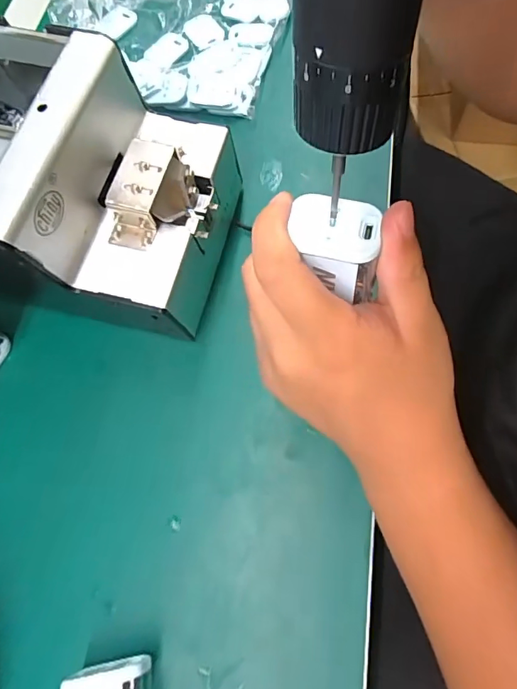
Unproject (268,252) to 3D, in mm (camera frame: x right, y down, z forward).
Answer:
(4, -39, 183)

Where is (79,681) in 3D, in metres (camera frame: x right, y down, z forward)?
(-0.084, 0.149, 0.291)

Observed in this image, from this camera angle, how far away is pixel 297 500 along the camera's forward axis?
319 millimetres

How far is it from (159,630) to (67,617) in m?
0.054

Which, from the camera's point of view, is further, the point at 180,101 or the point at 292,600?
the point at 180,101

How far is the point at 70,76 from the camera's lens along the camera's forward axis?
0.731 ft

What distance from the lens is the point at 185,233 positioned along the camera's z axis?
0.273 meters

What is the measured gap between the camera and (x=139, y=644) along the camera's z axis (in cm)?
31.5

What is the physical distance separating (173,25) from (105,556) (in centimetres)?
41.6

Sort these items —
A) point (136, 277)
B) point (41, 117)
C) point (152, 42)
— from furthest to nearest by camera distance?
point (152, 42), point (136, 277), point (41, 117)

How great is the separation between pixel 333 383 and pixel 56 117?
0.596 ft

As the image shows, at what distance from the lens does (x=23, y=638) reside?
0.326m

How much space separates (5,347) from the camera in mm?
352

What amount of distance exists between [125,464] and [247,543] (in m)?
0.088

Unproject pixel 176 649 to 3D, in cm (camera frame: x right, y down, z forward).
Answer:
(-4.1, 14.7, 31.2)

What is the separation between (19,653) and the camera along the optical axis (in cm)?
32.5

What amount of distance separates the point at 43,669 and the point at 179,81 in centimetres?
39.3

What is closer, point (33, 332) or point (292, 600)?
point (292, 600)

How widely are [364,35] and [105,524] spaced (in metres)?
0.310

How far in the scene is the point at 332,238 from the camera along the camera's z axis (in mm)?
187

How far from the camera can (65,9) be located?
38.6 centimetres

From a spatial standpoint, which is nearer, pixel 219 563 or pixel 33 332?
pixel 219 563

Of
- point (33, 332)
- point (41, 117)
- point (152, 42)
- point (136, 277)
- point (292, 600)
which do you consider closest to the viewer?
point (41, 117)
